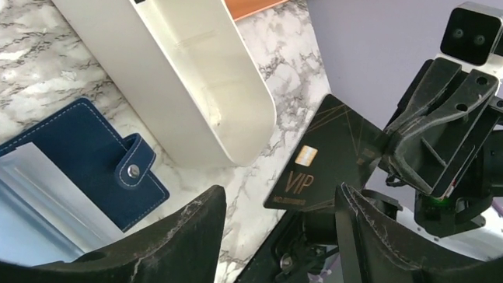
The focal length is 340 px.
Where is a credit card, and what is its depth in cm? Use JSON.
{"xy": [339, 150], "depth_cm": 16.1}
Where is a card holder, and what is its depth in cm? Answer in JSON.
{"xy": [106, 161], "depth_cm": 24.6}
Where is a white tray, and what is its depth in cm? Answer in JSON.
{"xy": [201, 68], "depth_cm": 37.6}
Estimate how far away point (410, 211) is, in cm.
50.0
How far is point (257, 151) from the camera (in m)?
0.345
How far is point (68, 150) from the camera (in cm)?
23.1
